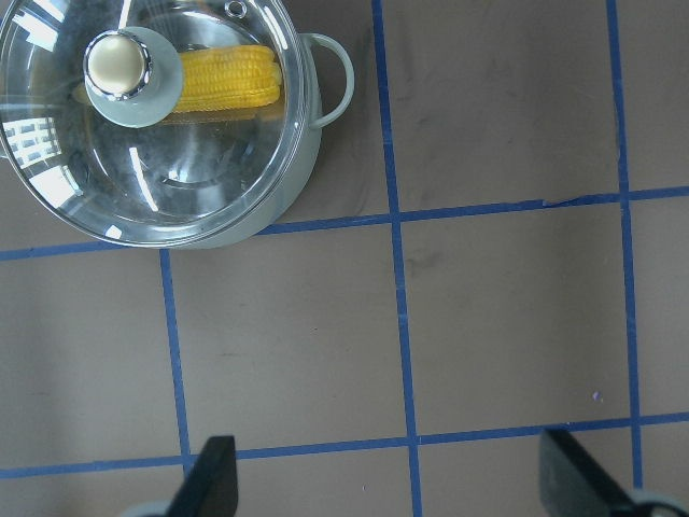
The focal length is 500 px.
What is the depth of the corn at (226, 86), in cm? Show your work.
Physical size ≈ 4.9 cm
Endpoints: (223, 48), (229, 109)
Size in pixels = √((229 − 223)² + (109 − 48)²) = 61 px
Distance from the camera = focal length × physical size ÷ size in pixels = 500 × 4.9 ÷ 61 = 40.2 cm
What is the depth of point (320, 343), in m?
0.52
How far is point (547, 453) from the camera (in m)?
0.14
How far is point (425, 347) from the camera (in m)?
0.52
